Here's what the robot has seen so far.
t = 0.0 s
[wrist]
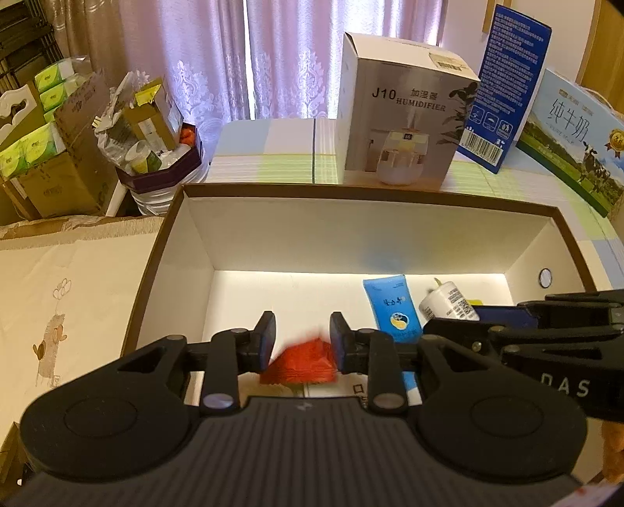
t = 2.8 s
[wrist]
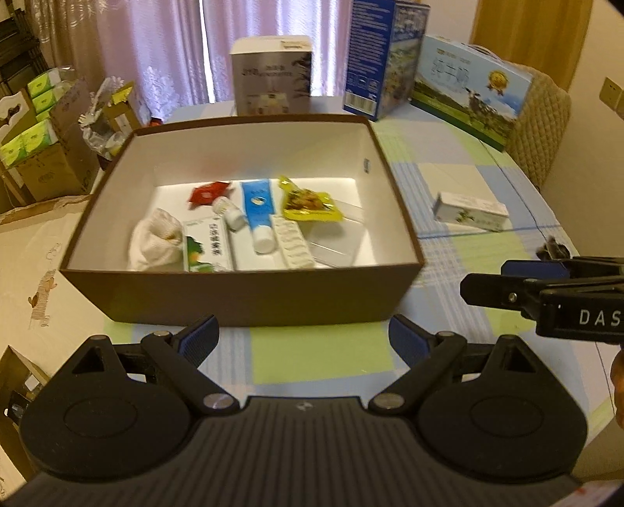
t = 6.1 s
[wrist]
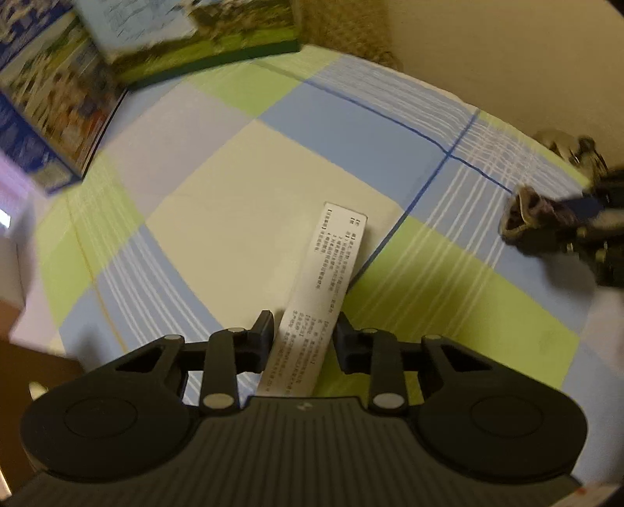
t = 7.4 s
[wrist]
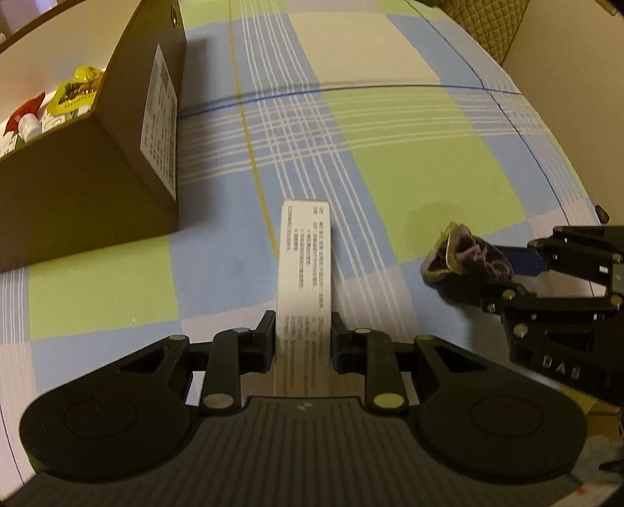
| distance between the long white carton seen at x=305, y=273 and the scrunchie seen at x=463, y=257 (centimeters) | 9.4 |
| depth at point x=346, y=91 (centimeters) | 24.3 |
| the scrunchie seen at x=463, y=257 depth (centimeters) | 15.1 |
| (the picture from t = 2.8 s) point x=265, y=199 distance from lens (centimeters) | 41.1 |
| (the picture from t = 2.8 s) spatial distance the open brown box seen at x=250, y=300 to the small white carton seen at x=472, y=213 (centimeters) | 34.6 |
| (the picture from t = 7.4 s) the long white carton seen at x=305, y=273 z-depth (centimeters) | 13.7 |
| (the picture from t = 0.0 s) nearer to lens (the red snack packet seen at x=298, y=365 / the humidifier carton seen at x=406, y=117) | red snack packet |
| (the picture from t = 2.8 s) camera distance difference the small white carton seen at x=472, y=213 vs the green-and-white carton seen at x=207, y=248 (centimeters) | 5.6 |
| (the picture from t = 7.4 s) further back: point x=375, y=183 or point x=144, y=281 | point x=375, y=183 |
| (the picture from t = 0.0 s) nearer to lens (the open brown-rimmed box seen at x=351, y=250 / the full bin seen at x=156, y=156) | open brown-rimmed box |
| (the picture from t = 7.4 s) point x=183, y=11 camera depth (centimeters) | 29.3 |
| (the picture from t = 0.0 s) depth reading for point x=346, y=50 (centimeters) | 26.2 |
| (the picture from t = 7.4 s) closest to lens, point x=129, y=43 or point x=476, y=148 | point x=129, y=43 |
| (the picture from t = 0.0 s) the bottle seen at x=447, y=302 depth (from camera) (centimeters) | 14.8 |
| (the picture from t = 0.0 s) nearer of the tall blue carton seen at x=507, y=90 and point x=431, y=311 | point x=431, y=311 |
